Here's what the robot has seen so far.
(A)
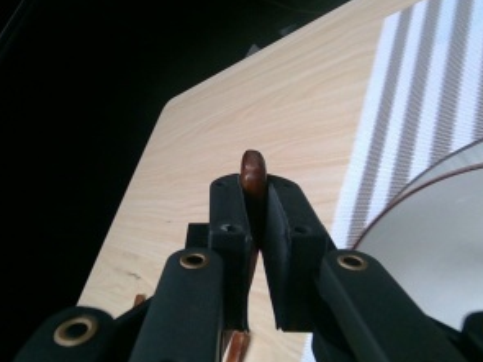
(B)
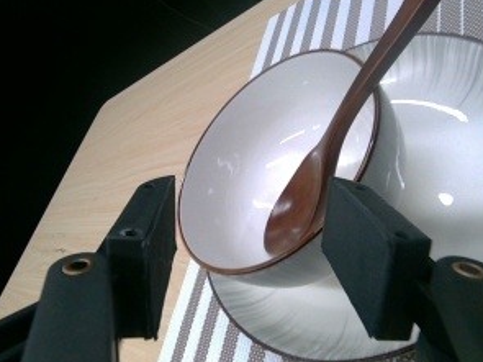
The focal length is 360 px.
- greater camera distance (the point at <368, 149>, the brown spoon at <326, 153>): The brown spoon at <326, 153>
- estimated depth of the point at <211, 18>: 154.0 centimeters
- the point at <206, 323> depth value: 23.9 centimeters
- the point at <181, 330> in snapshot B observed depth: 25.3 centimeters
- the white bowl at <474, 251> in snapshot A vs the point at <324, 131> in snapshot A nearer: The white bowl at <474, 251> in snapshot A
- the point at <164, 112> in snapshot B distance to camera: 48.1 centimeters
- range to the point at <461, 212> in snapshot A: 14.2 centimeters
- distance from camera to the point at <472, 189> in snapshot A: 13.5 centimeters
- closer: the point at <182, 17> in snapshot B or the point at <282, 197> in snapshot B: The point at <282, 197> in snapshot B
